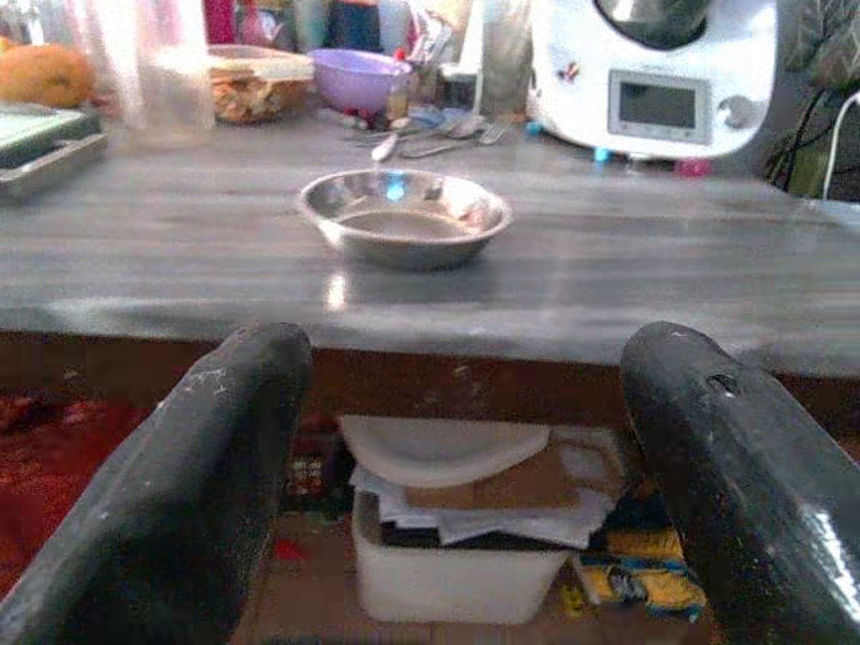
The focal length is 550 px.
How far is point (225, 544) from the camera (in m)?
0.064
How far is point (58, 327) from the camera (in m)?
0.283
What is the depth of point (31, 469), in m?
0.491
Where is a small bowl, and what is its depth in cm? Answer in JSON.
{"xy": [405, 215], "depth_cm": 39.8}
